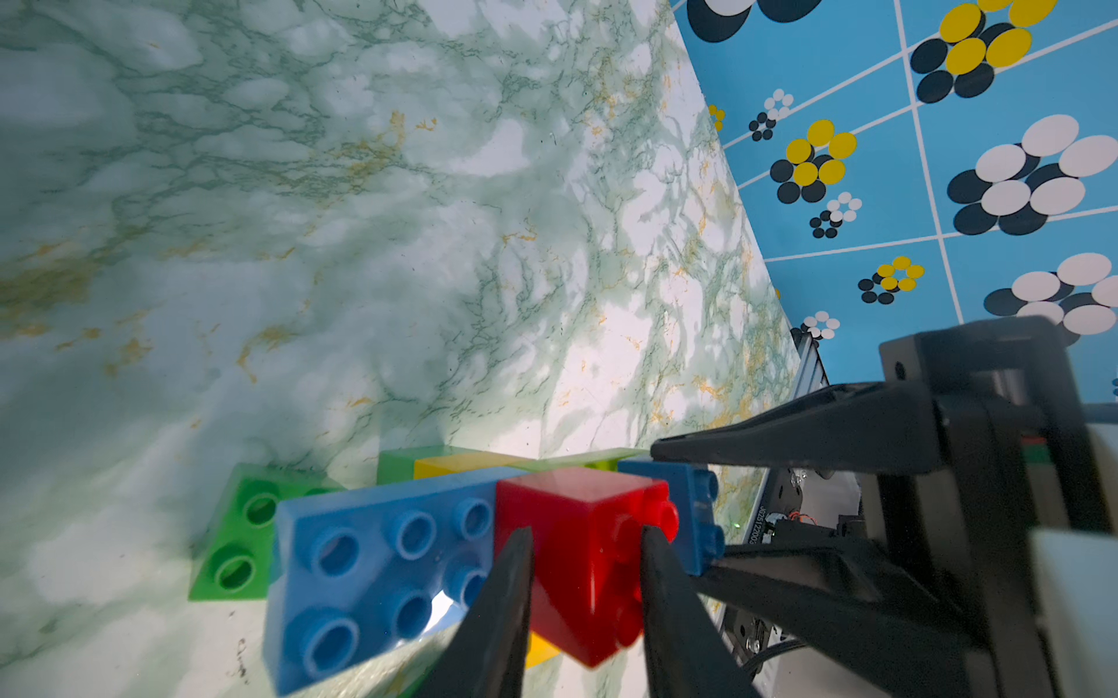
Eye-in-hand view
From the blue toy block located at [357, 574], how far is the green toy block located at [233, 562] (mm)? 62 mm or so.
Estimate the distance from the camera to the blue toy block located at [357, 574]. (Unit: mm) I'd estimate 84 mm.
